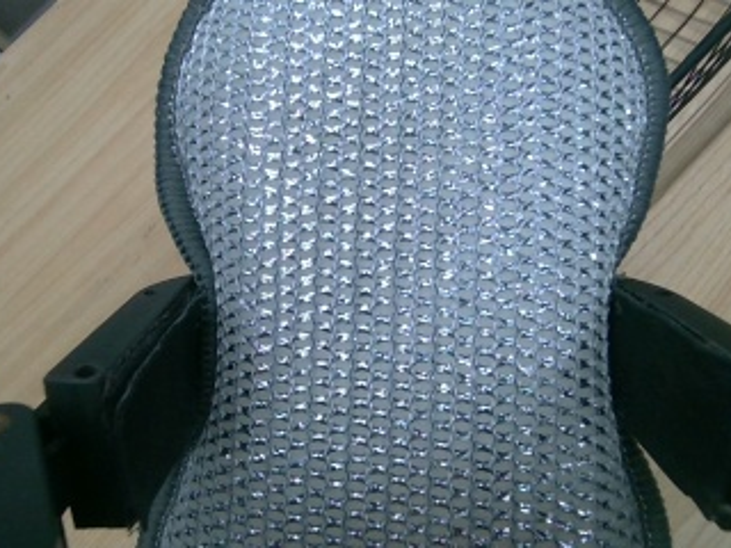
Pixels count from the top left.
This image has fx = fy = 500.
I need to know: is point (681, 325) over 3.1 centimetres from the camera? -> Yes
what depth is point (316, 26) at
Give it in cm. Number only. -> 8.2
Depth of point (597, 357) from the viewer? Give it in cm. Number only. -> 8.4
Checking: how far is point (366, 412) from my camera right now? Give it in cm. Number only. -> 8.0
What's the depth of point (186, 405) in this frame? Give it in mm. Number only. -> 80
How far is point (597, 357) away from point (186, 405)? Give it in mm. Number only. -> 68
